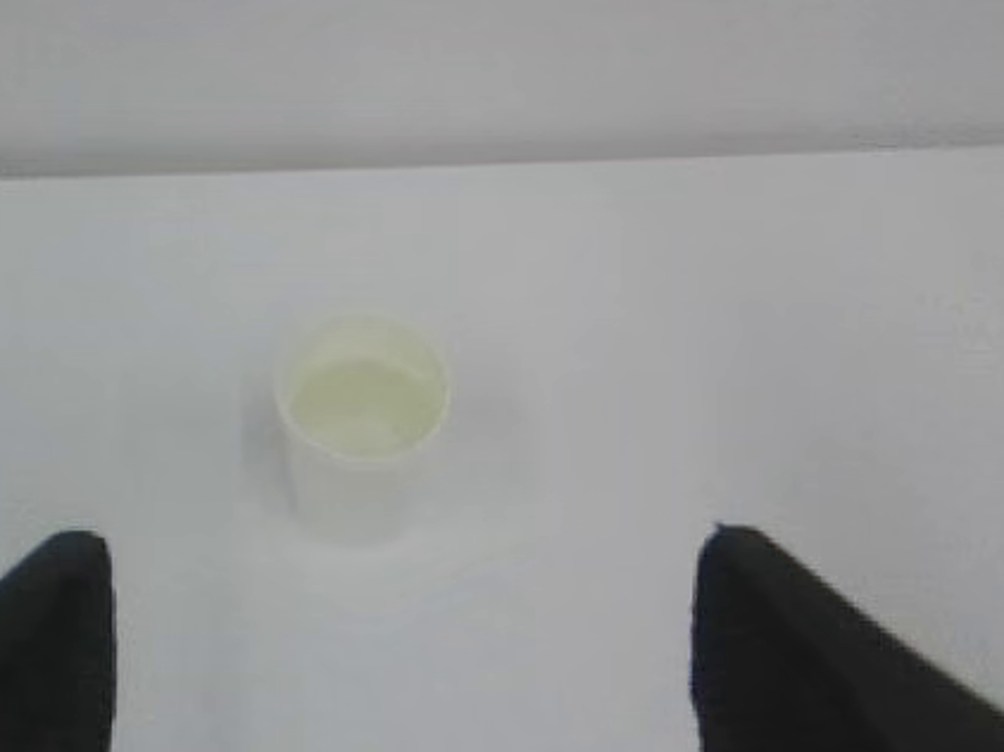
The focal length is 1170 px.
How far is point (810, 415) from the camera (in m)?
0.566
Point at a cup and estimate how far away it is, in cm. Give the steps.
Location: (365, 384)
Edges: (361, 315), (361, 541)
Span in the image = 541 - 315 = 226 px
Actual span ≈ 9.6 cm
Distance = focal length * actual span / span in the image = 1170 * 9.6 / 226 = 49.7 cm
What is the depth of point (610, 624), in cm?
48.7
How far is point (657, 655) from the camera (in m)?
0.479
